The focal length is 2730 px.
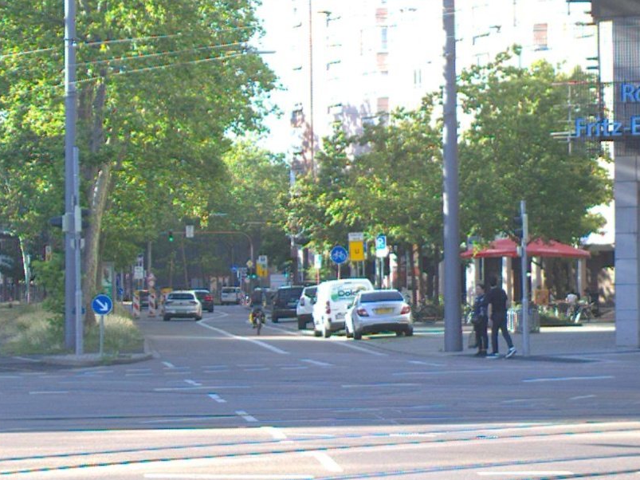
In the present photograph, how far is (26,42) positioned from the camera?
7720 centimetres

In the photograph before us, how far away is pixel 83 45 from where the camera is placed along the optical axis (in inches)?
2636

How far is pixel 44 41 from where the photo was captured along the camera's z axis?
2613 inches

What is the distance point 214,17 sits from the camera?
76884mm

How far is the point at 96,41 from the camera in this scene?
212 ft

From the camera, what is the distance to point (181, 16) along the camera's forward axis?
65.2 m

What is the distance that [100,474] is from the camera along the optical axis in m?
23.0

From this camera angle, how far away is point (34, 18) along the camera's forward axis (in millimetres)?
71640
